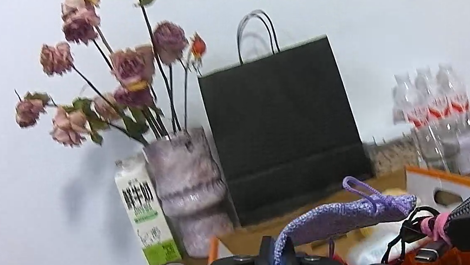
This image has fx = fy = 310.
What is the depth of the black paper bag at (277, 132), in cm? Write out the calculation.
Real span ≈ 25.4 cm
Endpoints: (217, 153), (350, 108)
Span in the image = sqrt((350 - 217)^2 + (153 - 108)^2) = 140 px
Depth = focal length * real span / span in the image = 310 * 25.4 / 140 = 56.2 cm
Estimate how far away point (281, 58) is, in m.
0.543
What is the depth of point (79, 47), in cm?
61.9
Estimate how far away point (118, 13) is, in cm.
61.2
